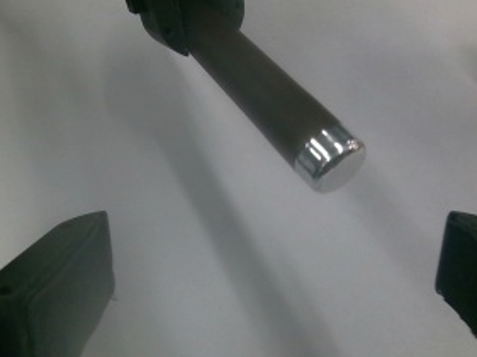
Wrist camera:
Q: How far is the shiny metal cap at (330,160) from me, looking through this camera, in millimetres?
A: 97 millimetres
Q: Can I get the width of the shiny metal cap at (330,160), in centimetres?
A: 1.7 centimetres
